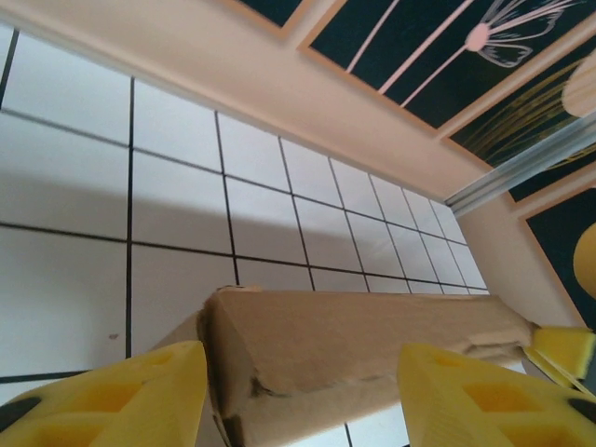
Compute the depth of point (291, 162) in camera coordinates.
Roughly 50.7 centimetres
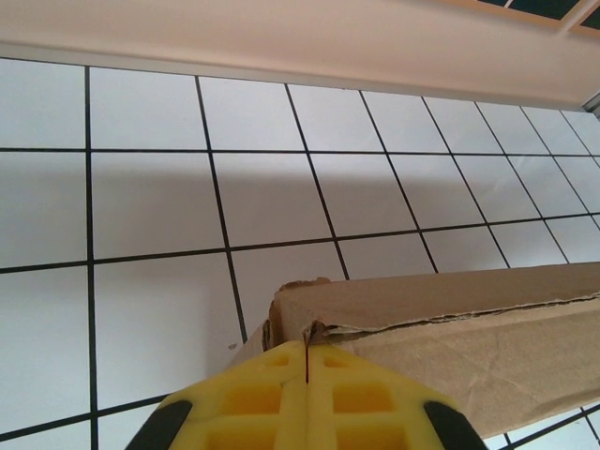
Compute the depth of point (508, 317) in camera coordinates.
Roughly 14.0 centimetres
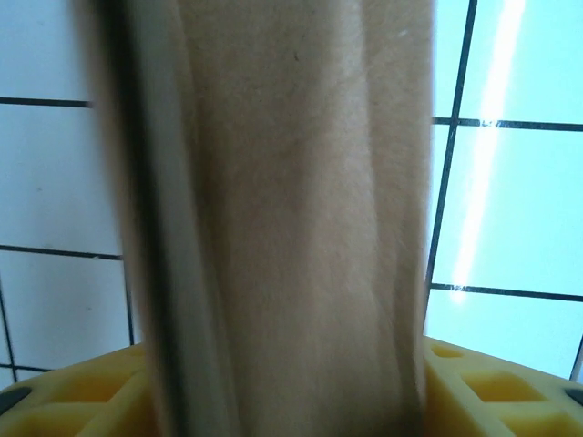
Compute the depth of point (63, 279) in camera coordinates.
Roughly 25.4 centimetres
